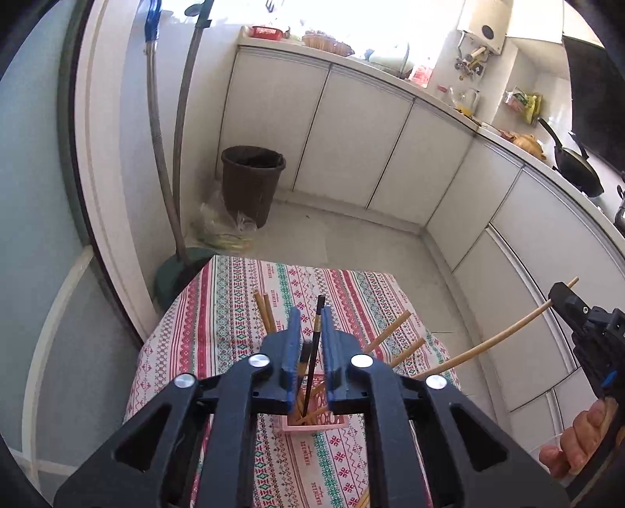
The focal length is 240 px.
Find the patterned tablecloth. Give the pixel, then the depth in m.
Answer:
(219, 312), 0.394 m

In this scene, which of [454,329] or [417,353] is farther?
[454,329]

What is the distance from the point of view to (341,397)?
0.218 feet

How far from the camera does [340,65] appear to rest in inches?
29.74

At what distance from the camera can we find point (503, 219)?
0.76m

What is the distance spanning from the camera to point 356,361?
78mm

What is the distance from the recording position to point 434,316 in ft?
3.02

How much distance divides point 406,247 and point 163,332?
121.9 centimetres

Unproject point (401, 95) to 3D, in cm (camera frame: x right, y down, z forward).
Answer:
(39.3, -70.6, 83.5)

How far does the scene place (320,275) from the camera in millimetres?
526

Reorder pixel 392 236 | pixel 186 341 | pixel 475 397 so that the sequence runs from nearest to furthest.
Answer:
pixel 186 341, pixel 475 397, pixel 392 236

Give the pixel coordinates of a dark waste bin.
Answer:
(252, 184)

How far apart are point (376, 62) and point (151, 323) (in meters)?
1.61

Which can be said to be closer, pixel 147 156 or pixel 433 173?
pixel 147 156

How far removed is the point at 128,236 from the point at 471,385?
1106 mm

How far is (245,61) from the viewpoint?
2.372ft

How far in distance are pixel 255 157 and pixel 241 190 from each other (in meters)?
0.23

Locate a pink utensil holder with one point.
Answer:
(315, 425)

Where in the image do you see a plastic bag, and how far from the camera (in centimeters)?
(223, 230), 89.8 centimeters

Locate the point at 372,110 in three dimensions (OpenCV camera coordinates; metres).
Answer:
(0.262, -0.634, 0.893)

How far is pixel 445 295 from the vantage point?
1044 mm

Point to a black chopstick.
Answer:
(315, 352)
